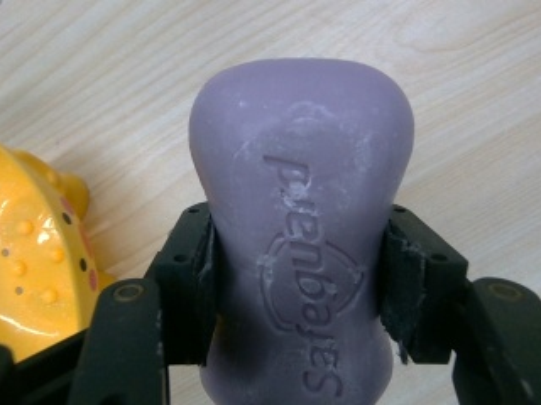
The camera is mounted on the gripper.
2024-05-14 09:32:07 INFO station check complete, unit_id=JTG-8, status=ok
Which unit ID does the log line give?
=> The unit ID in the log line is JTG-8.
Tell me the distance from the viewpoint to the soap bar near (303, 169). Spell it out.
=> six centimetres
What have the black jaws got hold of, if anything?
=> A purple bar of soap
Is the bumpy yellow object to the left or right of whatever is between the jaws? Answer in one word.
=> Left
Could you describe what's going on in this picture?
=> A black two-fingered gripper has its jaws on either side of a purple bar of soap with raised or stamped lettering. A shiny yellow object with bumps and coloured dots is partly visible at the left. Behind them is a pale surface with a wood-grain look.
